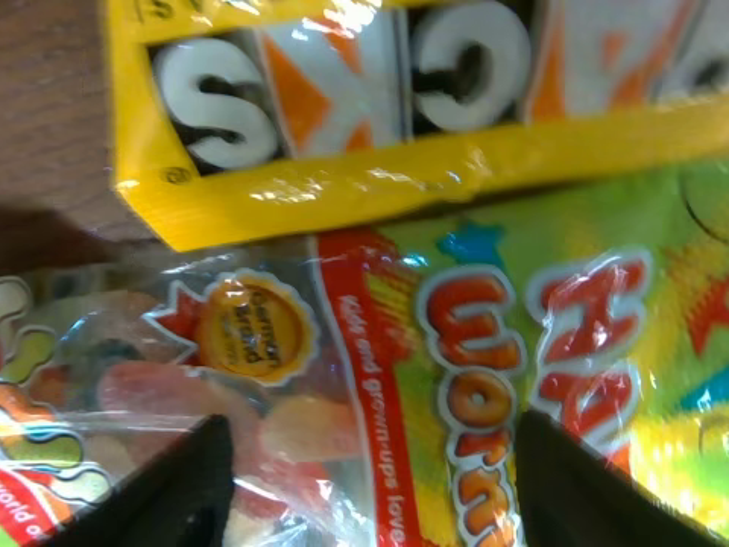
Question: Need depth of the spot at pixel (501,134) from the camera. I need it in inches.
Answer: about 3.0 inches

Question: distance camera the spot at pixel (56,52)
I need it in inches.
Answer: about 3.6 inches

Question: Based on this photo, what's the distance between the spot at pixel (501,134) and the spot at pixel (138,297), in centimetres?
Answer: about 7.0 centimetres

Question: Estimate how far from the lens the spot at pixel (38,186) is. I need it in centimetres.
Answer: about 9.8 centimetres

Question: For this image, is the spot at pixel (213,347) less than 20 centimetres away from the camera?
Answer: yes

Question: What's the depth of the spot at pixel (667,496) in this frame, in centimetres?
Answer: about 9.8 centimetres

